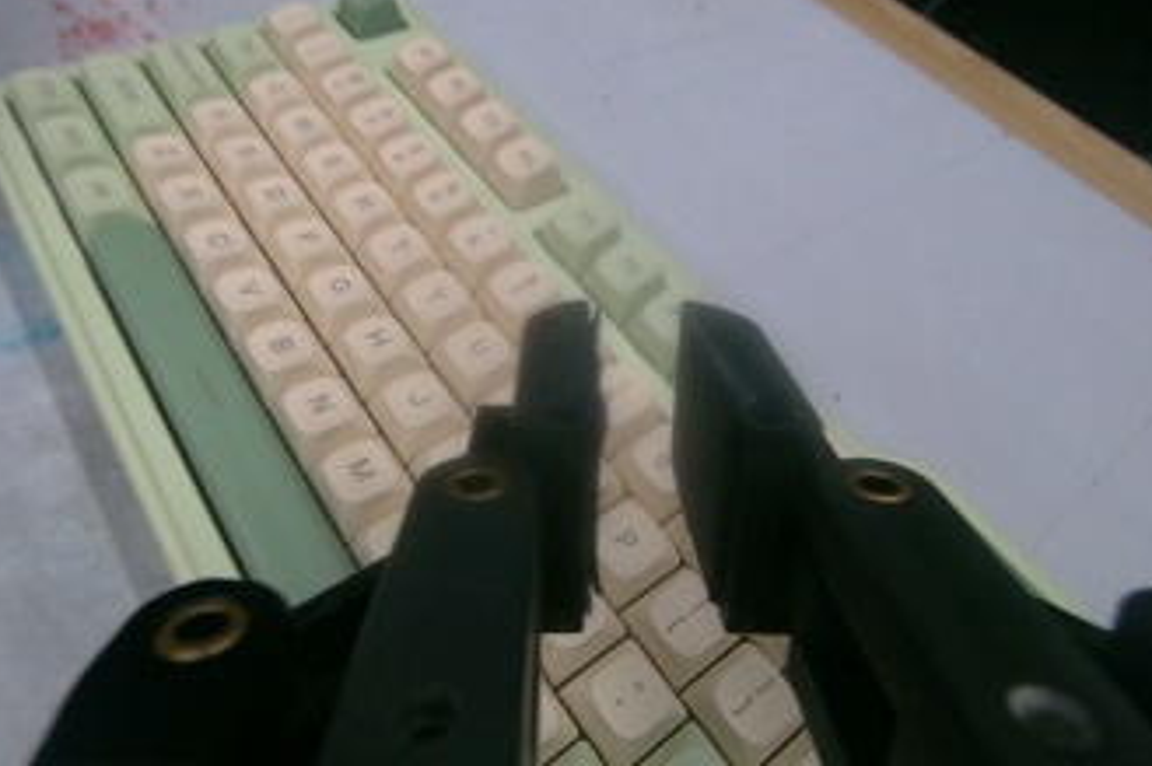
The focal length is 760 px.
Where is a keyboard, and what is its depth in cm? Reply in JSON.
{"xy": [309, 218], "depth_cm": 19.9}
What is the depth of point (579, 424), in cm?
7.9
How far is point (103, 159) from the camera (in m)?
0.203
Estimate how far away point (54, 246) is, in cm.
19.0
